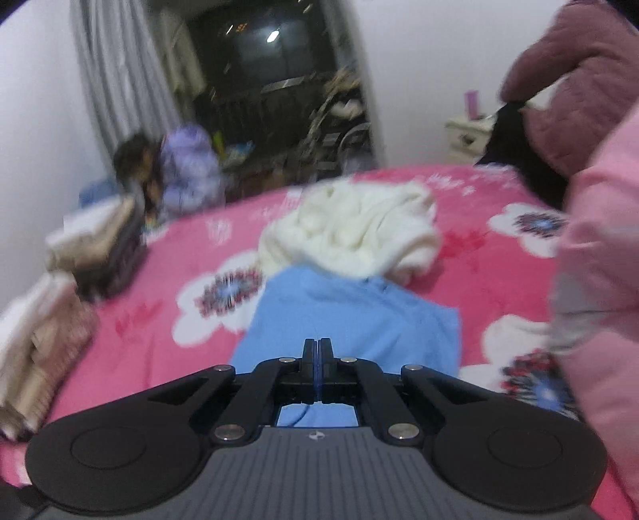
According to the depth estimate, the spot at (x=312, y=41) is 255.8cm from the camera.
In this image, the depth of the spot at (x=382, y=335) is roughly 30.7cm.
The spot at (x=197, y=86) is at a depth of 227.4cm.
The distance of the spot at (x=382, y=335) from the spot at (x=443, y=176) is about 64.8cm.
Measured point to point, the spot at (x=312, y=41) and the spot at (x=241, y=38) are 79.4cm apart.
